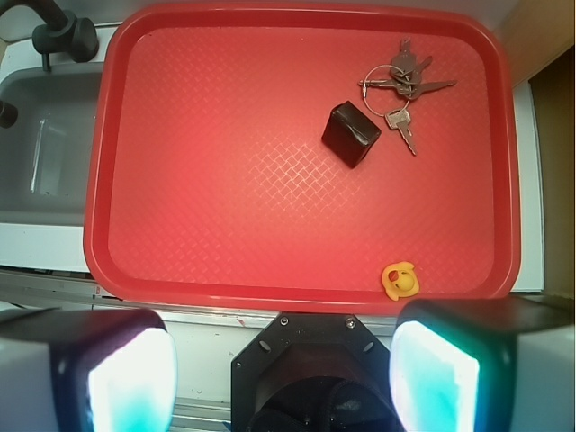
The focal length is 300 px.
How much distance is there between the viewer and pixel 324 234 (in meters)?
0.302

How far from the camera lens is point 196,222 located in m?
0.305

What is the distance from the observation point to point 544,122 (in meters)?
0.307

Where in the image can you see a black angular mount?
(301,369)

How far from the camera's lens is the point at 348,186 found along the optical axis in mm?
306

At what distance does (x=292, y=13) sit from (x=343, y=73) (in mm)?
85

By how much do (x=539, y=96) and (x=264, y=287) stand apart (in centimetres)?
38.3

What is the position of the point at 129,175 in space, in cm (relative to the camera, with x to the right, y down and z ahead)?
(-15.3, -4.8, 31.1)

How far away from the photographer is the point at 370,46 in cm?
31.9

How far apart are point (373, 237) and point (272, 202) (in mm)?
110

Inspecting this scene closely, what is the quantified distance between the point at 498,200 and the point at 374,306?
0.579ft

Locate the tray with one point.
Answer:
(226,180)

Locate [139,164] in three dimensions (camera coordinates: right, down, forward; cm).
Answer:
(-14.3, -6.0, 31.1)

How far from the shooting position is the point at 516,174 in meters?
0.293

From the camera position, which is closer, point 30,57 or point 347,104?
point 347,104

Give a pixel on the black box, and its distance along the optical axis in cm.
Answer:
[351, 134], 25.8 cm

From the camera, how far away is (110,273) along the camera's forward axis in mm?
298

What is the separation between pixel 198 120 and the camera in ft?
1.029

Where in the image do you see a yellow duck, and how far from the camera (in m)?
[400, 280], 0.287 m
